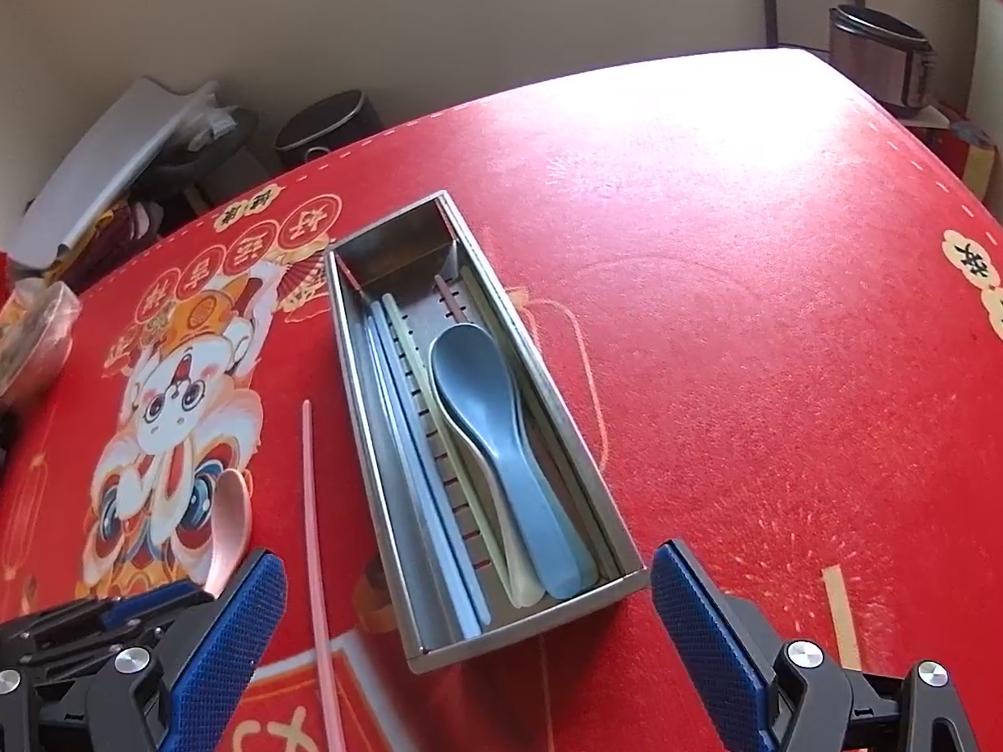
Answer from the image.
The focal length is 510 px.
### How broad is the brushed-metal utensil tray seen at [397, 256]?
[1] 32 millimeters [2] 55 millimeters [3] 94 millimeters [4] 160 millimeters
[3]

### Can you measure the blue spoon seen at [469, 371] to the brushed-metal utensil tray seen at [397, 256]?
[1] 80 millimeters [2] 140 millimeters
[2]

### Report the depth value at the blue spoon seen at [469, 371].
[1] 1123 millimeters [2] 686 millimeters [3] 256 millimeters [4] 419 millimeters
[3]

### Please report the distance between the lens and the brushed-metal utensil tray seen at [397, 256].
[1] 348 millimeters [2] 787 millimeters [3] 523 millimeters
[1]

